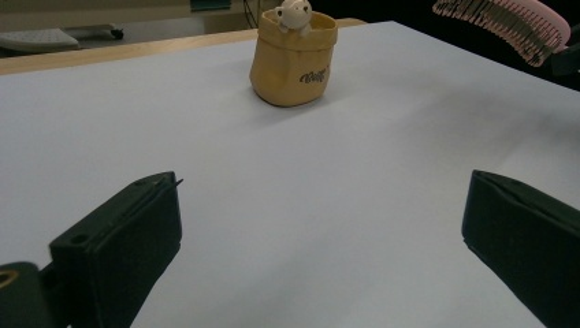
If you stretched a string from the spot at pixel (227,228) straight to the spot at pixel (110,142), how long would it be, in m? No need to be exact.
0.13 meters
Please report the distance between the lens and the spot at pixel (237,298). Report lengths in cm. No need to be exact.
16 centimeters
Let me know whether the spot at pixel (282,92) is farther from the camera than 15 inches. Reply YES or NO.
NO
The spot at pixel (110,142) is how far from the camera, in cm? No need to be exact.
23 centimeters
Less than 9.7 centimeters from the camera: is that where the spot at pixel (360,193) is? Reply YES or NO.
NO
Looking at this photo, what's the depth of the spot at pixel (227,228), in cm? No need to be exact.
19 centimeters
